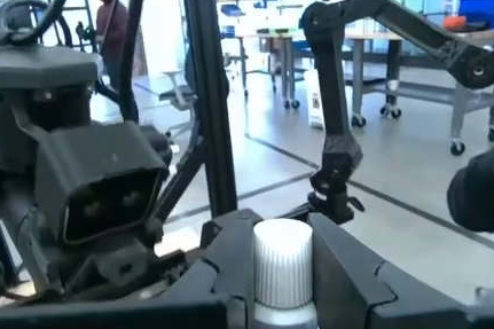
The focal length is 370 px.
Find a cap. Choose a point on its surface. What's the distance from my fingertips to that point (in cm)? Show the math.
Where the fingertips would meet: pixel (281, 226), depth ≈ 11.0 cm
Cap: pixel (283, 234), depth ≈ 9.5 cm
Ahead = object depth − fingertip depth = 9.5 − 11.0 = -1.5 cm
Right of the fingertips ≈ -0.1 cm
Down from the fingertips ≈ -0.1 cm
Straight-line distance = √(ahead² + right² + down²) = √((-1.5)² + (-0.1)² + (-0.1)²) = 1.5 cm
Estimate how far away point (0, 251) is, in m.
0.472
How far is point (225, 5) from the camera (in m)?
5.093
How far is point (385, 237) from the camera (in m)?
2.089
